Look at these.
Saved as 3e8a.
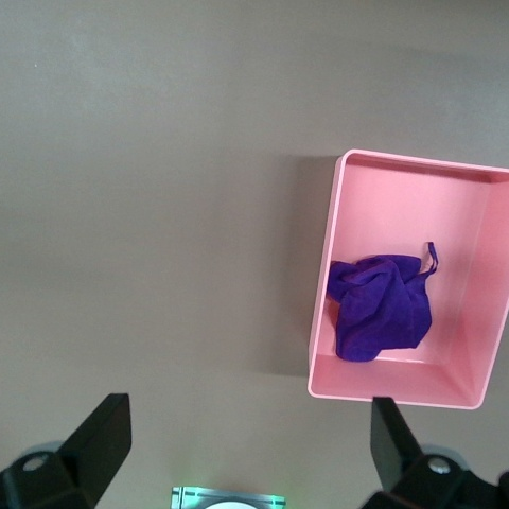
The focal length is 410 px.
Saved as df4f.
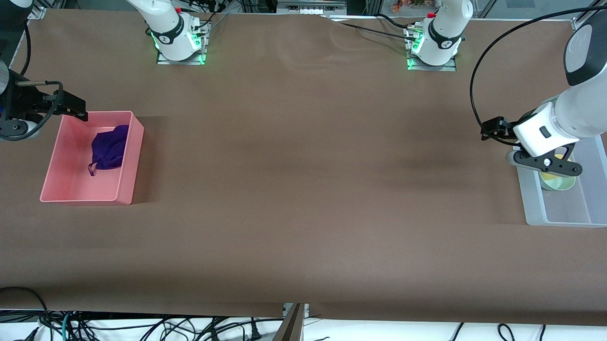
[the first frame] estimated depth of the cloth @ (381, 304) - 57.9 centimeters
